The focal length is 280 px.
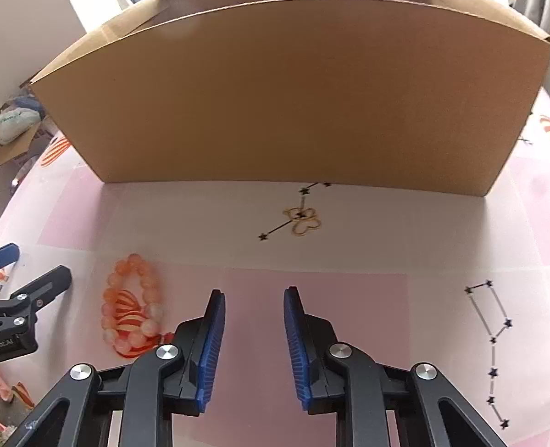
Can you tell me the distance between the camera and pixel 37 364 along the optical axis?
14.4cm

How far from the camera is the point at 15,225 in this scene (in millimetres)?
246

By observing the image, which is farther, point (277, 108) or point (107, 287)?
point (107, 287)

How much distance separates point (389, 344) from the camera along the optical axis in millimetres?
127

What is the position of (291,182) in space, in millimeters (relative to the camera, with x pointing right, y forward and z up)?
(12, 195, 28)

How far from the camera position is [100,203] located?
224mm

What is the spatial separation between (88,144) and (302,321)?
22.1 centimetres

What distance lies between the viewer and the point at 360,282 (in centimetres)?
14.9

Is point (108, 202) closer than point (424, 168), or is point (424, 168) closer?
point (424, 168)

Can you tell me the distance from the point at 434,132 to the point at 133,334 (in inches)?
8.50

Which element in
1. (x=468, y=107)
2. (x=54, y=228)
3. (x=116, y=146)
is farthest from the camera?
(x=54, y=228)

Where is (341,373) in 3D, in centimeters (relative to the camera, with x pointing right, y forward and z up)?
(2.0, 7.2, -4.3)

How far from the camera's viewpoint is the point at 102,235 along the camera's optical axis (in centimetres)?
20.1

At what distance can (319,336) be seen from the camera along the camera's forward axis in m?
0.09

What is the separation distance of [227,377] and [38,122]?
1152 millimetres

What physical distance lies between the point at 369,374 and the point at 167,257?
0.492ft

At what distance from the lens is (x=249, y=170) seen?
0.20m

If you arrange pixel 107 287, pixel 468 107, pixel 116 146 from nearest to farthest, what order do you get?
pixel 468 107 → pixel 107 287 → pixel 116 146

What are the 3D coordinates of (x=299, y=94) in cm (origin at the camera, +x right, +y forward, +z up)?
(1.4, 13.7, 6.7)

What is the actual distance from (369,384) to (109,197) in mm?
248

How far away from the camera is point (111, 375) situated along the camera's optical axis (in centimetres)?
6.8

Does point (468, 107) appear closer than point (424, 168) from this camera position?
Yes

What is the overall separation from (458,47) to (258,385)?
190 mm
